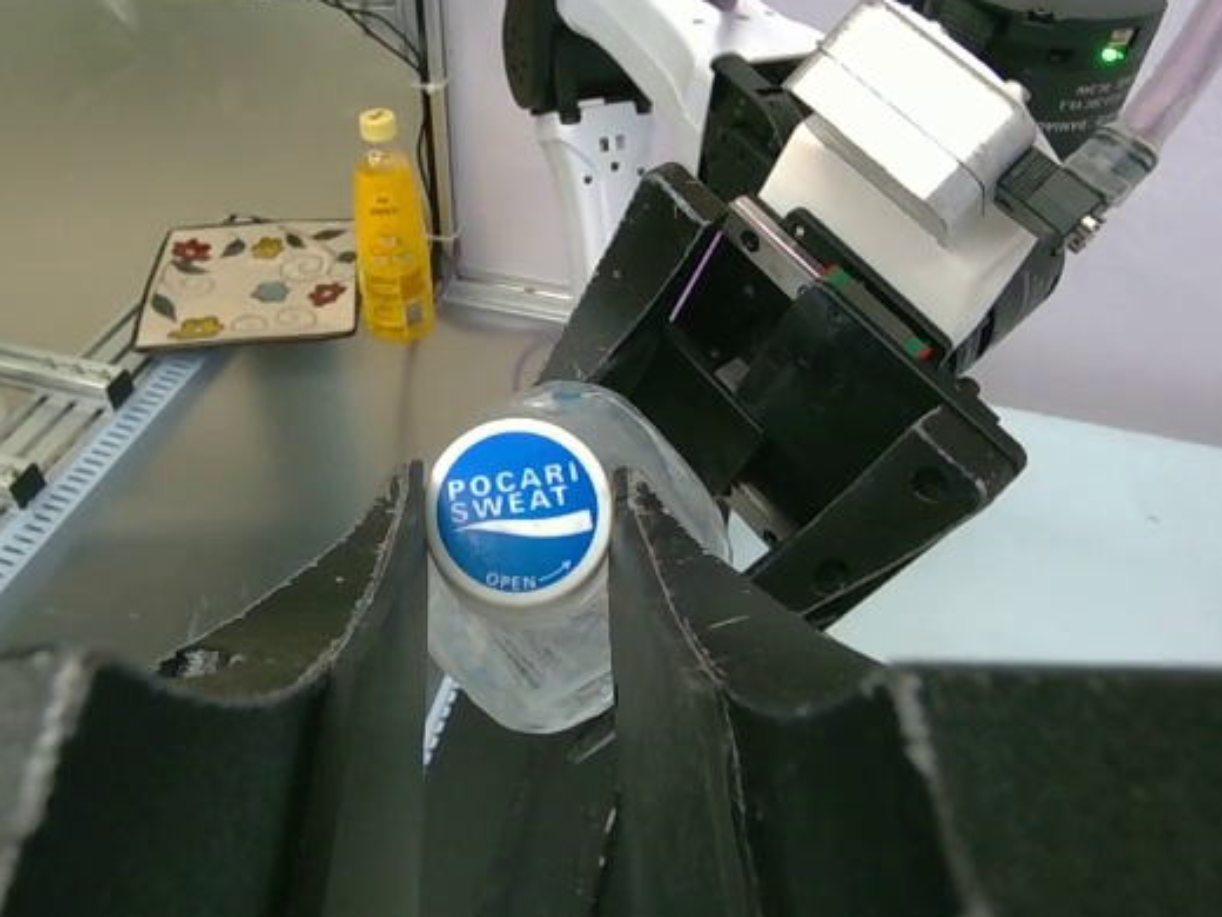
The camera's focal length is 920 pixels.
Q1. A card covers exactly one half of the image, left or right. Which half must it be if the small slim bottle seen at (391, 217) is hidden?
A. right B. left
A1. B.

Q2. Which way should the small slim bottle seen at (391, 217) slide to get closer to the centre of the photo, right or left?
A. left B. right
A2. B.

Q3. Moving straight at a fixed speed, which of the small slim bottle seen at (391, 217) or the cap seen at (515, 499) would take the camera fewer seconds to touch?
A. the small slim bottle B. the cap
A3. B.

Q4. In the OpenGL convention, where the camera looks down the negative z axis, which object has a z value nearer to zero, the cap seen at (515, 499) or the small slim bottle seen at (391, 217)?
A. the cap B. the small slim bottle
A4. A.

